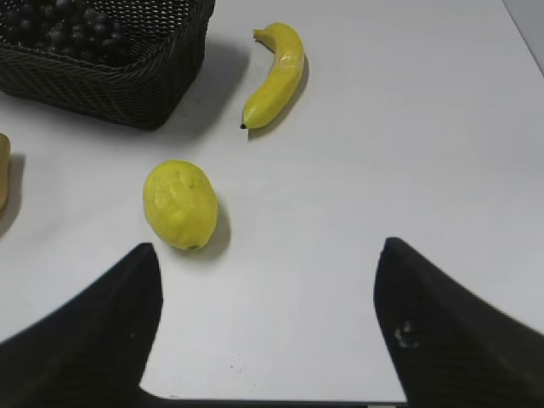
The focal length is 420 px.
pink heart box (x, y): not in frame
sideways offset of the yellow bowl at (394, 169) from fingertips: can't see any yellow bowl
